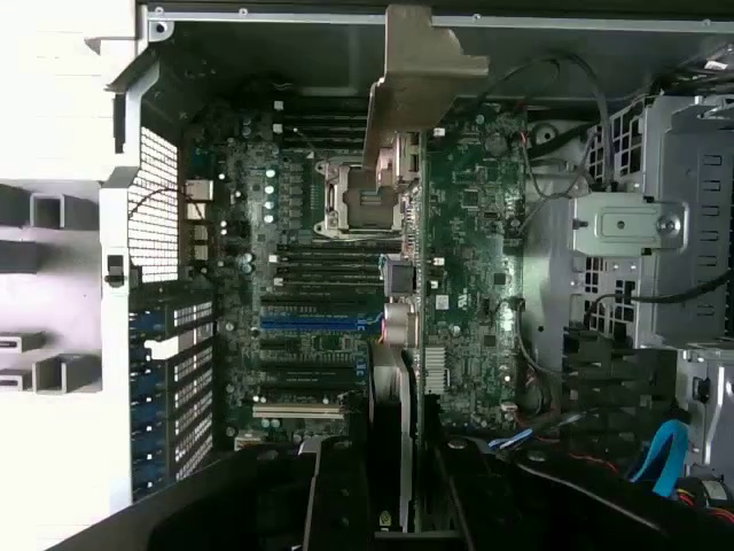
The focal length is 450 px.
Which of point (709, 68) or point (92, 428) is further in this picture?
point (92, 428)

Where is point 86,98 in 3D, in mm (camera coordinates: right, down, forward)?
(-267, -175, 428)

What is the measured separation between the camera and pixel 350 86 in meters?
0.393

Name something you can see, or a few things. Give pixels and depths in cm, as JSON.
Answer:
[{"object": "motherboard", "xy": [470, 264], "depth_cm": 41.7}, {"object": "thin green circuit-board gpu", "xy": [399, 323], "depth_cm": 15.1}]

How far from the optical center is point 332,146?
0.410m

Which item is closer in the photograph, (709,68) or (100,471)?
(709,68)

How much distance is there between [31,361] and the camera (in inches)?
16.98

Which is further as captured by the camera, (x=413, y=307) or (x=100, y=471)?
(x=100, y=471)

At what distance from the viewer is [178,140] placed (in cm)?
37.7

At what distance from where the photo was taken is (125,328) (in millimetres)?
270

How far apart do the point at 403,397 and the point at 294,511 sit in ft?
0.141

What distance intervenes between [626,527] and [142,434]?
0.985ft

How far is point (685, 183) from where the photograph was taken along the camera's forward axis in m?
0.340

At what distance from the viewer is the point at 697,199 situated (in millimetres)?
342

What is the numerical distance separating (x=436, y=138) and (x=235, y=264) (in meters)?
0.216

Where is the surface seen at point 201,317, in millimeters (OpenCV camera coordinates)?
(-139, 30, 380)

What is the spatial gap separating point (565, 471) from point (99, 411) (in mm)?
469

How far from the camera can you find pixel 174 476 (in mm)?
327
